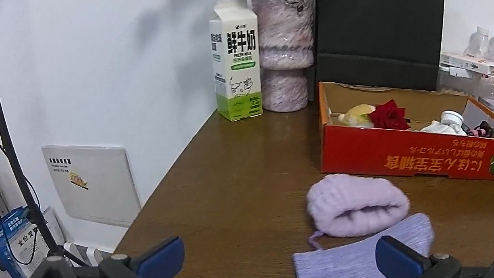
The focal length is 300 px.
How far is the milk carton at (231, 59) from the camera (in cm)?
58.1
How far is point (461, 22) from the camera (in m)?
0.575
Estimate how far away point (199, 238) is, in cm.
30.3
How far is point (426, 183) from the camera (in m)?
0.384
